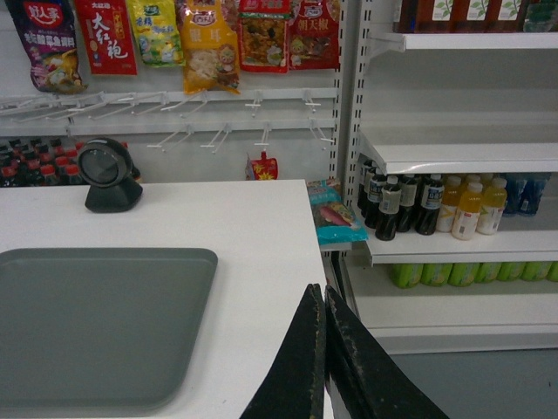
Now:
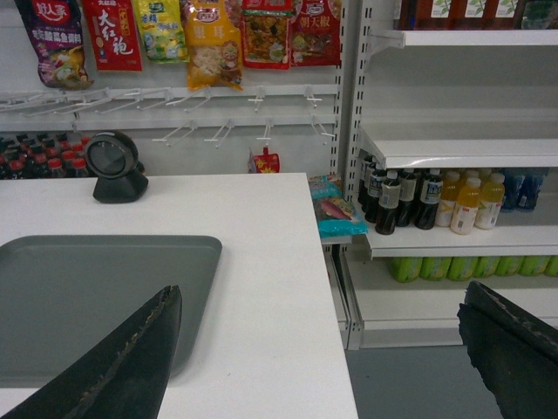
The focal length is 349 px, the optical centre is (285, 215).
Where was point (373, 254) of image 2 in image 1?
[373, 261]
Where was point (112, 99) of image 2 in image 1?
[106, 103]
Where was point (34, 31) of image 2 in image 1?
[26, 35]
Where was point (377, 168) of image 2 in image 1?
[377, 172]
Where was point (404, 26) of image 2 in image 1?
[404, 29]
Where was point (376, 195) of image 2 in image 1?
[376, 201]
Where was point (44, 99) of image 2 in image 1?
[37, 103]
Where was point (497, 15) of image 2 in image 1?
[499, 17]
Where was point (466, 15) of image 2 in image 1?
[468, 18]
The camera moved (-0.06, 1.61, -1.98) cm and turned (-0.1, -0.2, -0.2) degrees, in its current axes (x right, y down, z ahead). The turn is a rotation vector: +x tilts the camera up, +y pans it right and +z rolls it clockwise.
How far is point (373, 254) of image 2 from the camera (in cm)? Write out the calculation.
In image 1: (373, 261)
Lens distortion: small
With the camera's turn undone = (373, 261) rotated by (0.1, 0.2, 0.2) degrees = (374, 261)
Parallax in y = 261 - 254 = 7 px, too small to triangulate
Depth: about 105.3 cm
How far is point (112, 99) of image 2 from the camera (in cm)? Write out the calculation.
In image 1: (106, 103)
Lens distortion: small
With the camera's turn undone = (106, 103) rotated by (0.1, 0.2, 0.2) degrees = (108, 102)
Parallax in x = 108 - 112 = -4 px, too small to triangulate
Depth: about 108.8 cm
